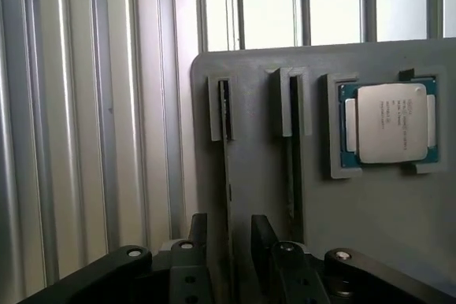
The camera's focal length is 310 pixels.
How wide must the gripper open to fit around the processor chip at (391, 110) in cm? Round it. Use a full sentence.
Answer: To fit around the processor chip at (391, 110), the fingers should spread 4 cm.
Tell me the distance from the camera to the processor chip at (391, 110). (in cm) Round it. Use a full sentence.
Answer: The distance between the lens and the processor chip at (391, 110) is 16 cm.
